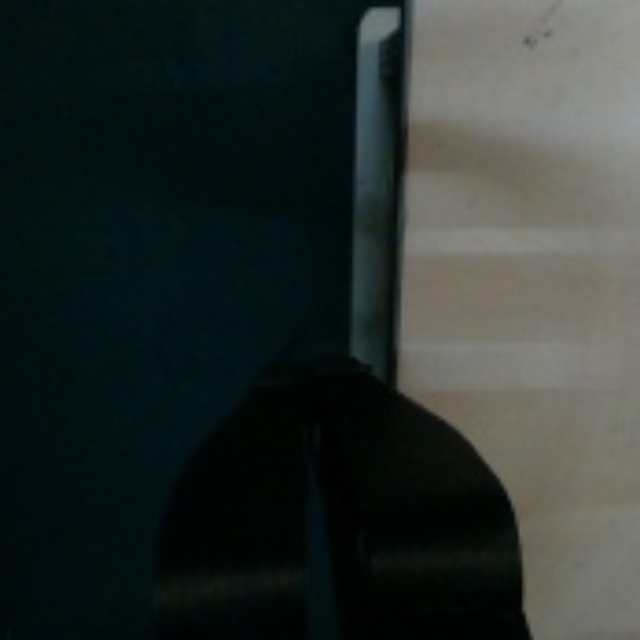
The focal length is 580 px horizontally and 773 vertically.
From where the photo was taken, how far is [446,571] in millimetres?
74

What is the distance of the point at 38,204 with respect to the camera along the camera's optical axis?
255 millimetres

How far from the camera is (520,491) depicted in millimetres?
152

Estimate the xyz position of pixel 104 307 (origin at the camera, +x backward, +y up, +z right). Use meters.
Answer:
(-0.266, 0.005, -0.102)

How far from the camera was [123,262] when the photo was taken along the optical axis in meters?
0.263

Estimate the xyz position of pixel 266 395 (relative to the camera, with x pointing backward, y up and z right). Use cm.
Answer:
(-11.0, -1.1, -1.0)

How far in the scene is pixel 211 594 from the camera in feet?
0.235

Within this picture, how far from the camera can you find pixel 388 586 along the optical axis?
0.076 m

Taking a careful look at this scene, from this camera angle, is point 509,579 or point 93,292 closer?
point 509,579

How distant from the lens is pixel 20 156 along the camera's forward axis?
0.821 ft

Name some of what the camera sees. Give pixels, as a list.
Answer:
- wooden box [575,244]

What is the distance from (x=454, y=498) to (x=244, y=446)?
3.3 centimetres

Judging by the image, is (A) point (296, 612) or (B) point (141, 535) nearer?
(A) point (296, 612)

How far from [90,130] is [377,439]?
0.682 ft

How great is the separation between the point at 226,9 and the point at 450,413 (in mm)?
170

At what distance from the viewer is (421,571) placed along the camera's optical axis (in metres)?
0.074

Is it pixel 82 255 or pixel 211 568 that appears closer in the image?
pixel 211 568

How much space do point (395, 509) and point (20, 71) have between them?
24.1 centimetres
